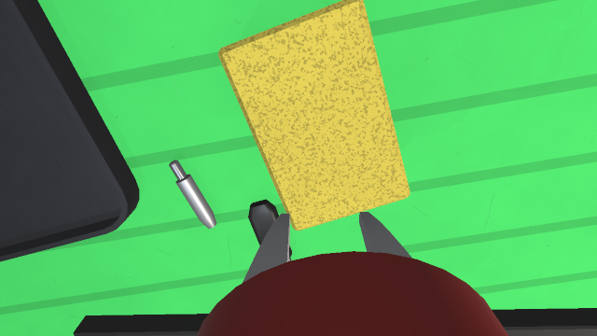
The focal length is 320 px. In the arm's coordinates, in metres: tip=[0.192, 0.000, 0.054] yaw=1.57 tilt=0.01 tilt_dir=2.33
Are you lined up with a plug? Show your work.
Plug: at (193, 195)
Going straight down, the gripper lands at: (323, 208)
Gap right in the picture ~ -0.070 m
Gap up in the picture ~ -0.010 m (measured in the arm's xy plane; from this camera angle, the point appears above the landing spot)
Picture right, in the arm's axes = (cos(yaw), sin(yaw)) = (cos(1.57), sin(1.57)) = (0.001, 1.000)
Picture up, in the arm's axes = (-sin(yaw), cos(yaw)) = (-1.000, 0.001)
Move = gap right * picture right + gap up * picture up = -0.070 * (0.001, 1.000) + (-0.010) * (-1.000, 0.001) = (0.010, -0.070) m
Target = tip + move = (0.192, 0.000) + (0.010, -0.070) = (0.202, -0.070) m
Length of the move = sqrt(0.010**2 + (-0.070)**2) = 0.071 m
Lined up (within 0.02 m)? 0.071 >= 0.02, so no
